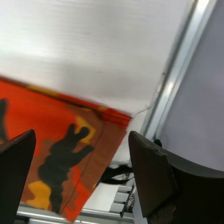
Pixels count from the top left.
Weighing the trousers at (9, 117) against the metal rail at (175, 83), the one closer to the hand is the trousers.
